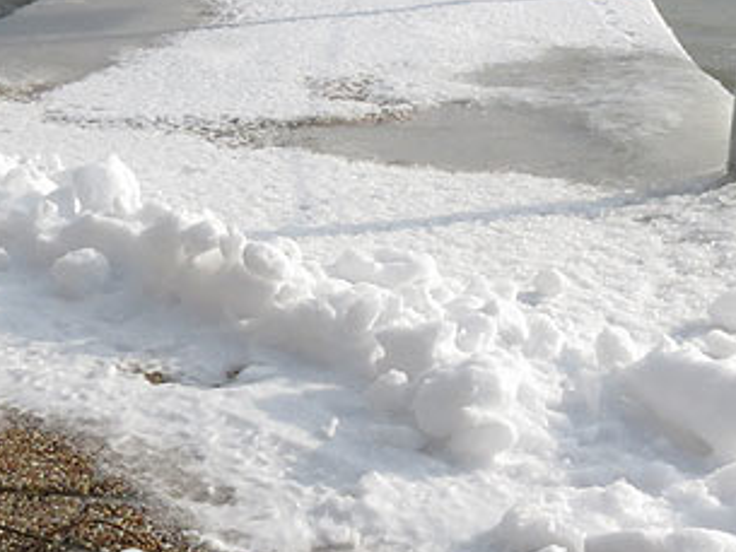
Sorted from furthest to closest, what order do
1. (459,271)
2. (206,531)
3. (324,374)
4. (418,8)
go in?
(418,8), (459,271), (324,374), (206,531)

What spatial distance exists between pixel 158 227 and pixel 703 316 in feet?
3.41

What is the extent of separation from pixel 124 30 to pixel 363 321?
119 inches

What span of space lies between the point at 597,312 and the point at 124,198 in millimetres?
992

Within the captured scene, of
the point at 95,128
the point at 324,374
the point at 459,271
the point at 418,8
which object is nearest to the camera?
the point at 324,374

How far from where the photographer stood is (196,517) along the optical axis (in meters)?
1.72

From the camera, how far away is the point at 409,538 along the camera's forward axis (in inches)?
66.7

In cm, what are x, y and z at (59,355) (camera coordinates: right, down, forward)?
(-55, 14, 214)

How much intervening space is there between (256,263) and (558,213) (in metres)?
0.98

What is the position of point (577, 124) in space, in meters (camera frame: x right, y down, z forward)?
(0.61, -0.45, 3.61)

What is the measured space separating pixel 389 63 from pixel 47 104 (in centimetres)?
124

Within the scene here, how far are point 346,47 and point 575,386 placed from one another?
2.76 m

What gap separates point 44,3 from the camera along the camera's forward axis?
5177 mm

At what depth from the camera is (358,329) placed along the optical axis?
2.11 meters

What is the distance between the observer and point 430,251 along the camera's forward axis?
2691 millimetres

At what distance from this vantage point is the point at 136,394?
79.4 inches

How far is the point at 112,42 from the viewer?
4568mm

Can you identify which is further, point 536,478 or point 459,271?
point 459,271

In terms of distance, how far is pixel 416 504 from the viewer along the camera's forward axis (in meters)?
1.75

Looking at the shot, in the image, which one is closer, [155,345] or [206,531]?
[206,531]

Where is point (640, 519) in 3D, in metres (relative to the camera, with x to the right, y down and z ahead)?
(0.36, 0.32, 1.70)

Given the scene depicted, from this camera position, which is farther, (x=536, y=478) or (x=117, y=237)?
(x=117, y=237)

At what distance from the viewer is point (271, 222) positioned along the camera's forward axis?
2838 millimetres
